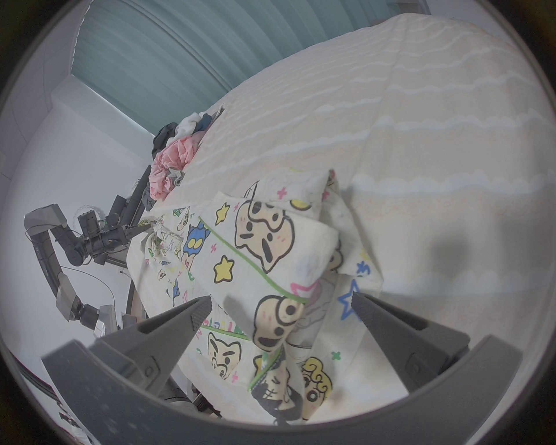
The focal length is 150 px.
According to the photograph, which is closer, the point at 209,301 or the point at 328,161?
the point at 209,301

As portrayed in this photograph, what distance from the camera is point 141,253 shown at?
0.464 meters

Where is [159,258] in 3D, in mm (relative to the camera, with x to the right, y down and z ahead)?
(-219, 67, 229)

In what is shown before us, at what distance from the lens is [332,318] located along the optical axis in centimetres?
9.4

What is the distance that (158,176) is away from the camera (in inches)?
18.61

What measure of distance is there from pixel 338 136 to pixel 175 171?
0.591 metres

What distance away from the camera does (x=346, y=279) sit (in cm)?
10.0

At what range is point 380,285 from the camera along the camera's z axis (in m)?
0.085

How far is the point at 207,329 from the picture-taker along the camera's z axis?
0.390 feet

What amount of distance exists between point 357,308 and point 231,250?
98mm

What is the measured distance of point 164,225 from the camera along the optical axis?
310 millimetres

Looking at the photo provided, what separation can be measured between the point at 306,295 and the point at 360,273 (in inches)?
1.86

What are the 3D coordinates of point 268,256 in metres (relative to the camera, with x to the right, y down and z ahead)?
(-0.006, 0.019, 0.085)

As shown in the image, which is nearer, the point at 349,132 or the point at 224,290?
the point at 224,290

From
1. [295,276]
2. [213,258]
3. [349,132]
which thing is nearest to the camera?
[295,276]

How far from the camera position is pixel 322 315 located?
9.8 centimetres

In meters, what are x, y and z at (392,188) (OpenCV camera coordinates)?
(0.093, -0.028, 0.102)

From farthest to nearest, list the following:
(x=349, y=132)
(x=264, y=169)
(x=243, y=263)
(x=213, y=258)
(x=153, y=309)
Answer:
(x=153, y=309), (x=264, y=169), (x=349, y=132), (x=213, y=258), (x=243, y=263)

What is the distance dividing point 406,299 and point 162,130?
902 mm

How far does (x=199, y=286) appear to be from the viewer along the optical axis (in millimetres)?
146

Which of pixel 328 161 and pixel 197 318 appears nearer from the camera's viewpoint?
pixel 197 318

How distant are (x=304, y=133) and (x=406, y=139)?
13.1 centimetres

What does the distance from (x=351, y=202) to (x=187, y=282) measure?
0.200m
